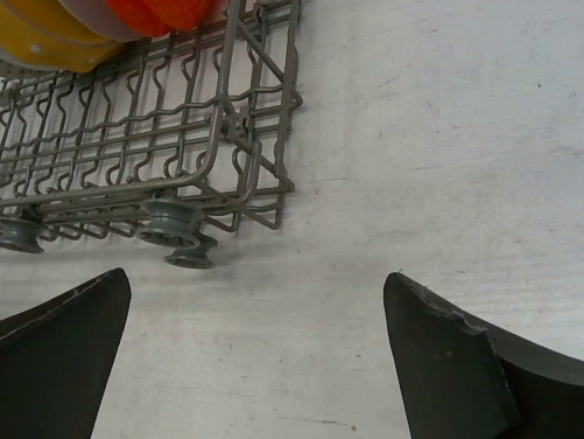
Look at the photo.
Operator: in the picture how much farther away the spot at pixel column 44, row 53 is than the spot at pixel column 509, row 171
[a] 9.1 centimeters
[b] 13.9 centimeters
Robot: a
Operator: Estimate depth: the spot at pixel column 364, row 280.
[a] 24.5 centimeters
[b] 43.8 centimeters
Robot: a
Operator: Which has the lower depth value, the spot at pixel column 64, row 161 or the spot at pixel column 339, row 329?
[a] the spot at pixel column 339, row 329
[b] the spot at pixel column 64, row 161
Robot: a
